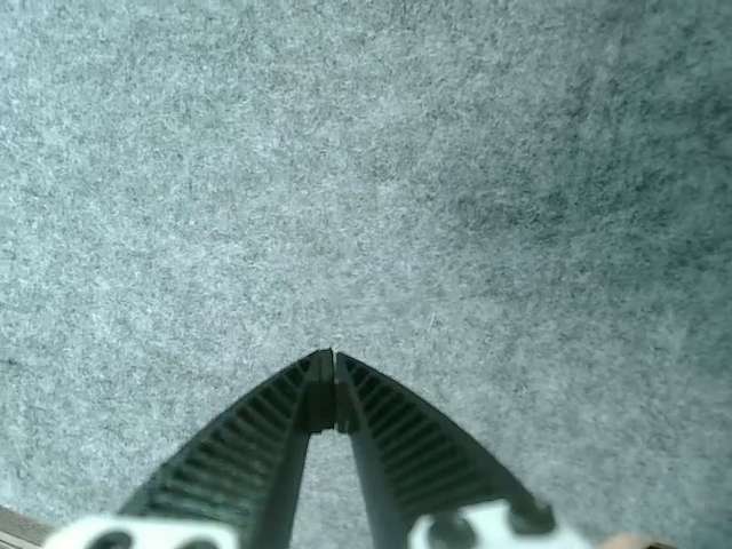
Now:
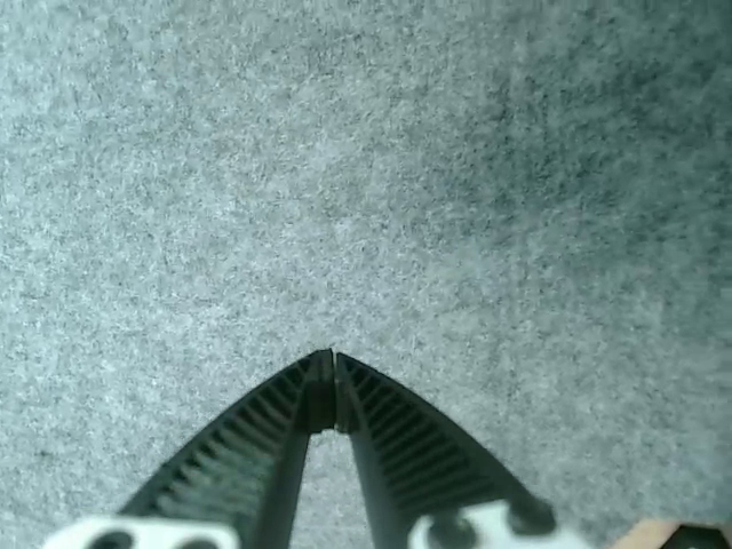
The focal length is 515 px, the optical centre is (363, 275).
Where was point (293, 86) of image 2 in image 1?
[369, 32]
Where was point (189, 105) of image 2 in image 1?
[253, 27]
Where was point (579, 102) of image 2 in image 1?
[656, 116]
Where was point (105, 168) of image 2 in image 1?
[146, 73]
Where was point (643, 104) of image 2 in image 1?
[717, 132]
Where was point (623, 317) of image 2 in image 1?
[646, 336]
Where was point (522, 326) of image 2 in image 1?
[544, 325]
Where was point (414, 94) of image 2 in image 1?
[494, 69]
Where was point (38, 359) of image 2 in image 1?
[26, 261]
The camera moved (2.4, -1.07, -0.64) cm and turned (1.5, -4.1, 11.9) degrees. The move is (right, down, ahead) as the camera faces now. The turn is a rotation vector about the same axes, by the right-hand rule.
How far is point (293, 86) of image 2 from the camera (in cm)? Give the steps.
Match in image 1: (369, 32)
Lens distortion: small
With the camera's turn undone = (369, 32) rotated by (-1.5, 4.1, -11.9) degrees = (357, 48)
Disparity in x = 357 - 293 = 64 px
Pixels from centre = 357 - 363 = -6 px
Depth = (focal length * move right - pixels from centre * move ahead) / disparity = (515 * 2.4 - (-6) * (-0.64)) / 64 = (1236 - 3.84) / 64 = 1232.16 / 64 = 19.3 cm
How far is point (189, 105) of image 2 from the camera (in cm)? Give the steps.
Match in image 1: (253, 27)
Lens distortion: small
With the camera's turn undone = (253, 27) rotated by (-1.5, 4.1, -11.9) degrees = (246, 70)
Disparity in x = 246 - 189 = 57 px
Pixels from centre = 246 - 363 = -117 px
Depth = (focal length * move right - pixels from centre * move ahead) / disparity = (515 * 2.4 - (-117) * (-0.64)) / 57 = (1236 - 74.88) / 57 = 1161.12 / 57 = 20.4 cm
